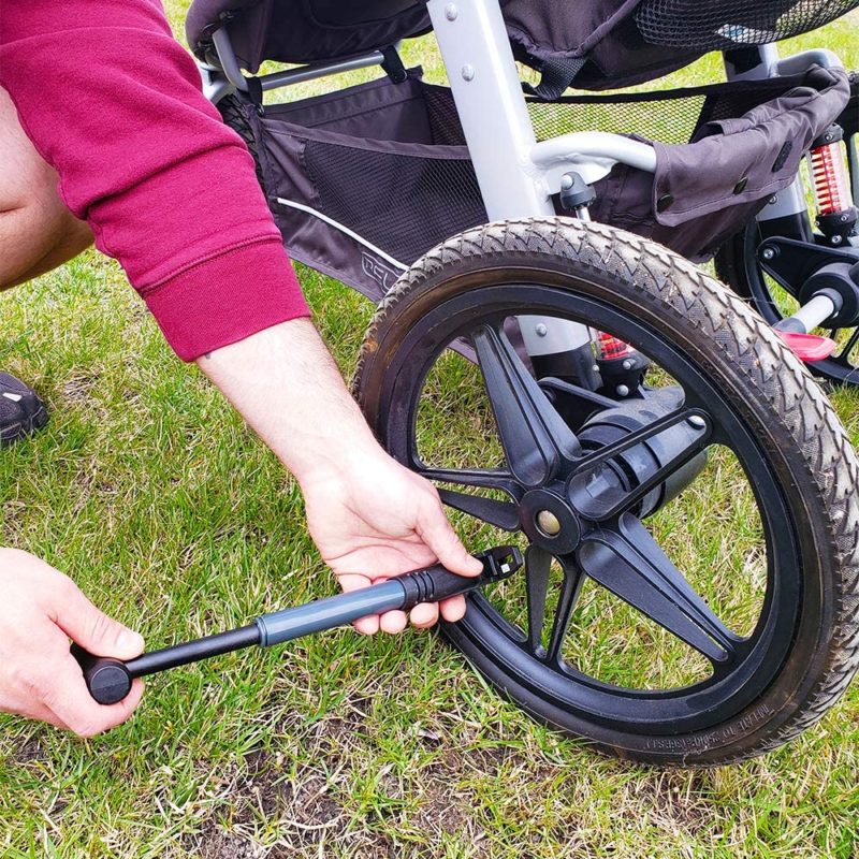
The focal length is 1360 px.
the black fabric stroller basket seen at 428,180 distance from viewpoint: 44.6 inches
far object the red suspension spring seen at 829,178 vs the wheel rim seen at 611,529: the red suspension spring
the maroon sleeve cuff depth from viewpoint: 34.4 inches
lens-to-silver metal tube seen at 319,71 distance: 49.1 inches
